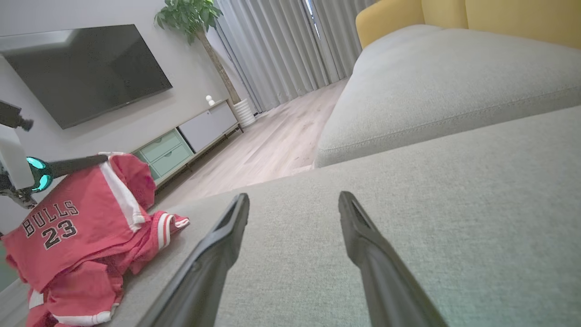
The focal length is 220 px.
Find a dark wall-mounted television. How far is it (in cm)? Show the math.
Position in the image: (86, 68)
Opposite edges: (70, 30), (103, 114)
Apparent size = sqrt((103 - 70)^2 + (114 - 30)^2) = 90 px
Actual size ≈ 76.1 cm
Distance = focal length * actual size / apparent size = 220 * 76.1 / 90 = 186.0 cm
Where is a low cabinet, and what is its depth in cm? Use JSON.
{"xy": [195, 136], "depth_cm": 236.6}
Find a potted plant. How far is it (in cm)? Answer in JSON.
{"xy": [190, 13], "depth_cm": 267.1}
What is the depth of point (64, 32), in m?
1.764
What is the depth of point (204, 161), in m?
2.654
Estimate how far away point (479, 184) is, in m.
0.179
